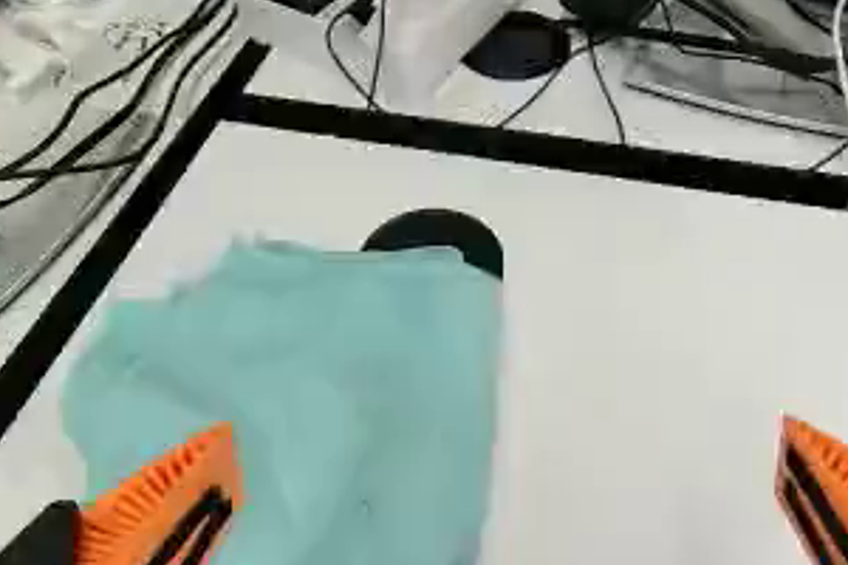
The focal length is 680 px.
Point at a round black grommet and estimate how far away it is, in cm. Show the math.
Pixel: (439, 238)
Endpoints: (382, 224), (501, 249)
Size in the image = sqrt((501 - 382)**2 + (249 - 224)**2) = 122 px
Actual size ~ 7.5 cm
Distance from the camera = focal length * actual size / size in the image = 680 * 7.5 / 122 = 41.8 cm
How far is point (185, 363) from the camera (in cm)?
33.9
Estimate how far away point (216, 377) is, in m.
0.335
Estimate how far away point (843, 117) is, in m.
0.458
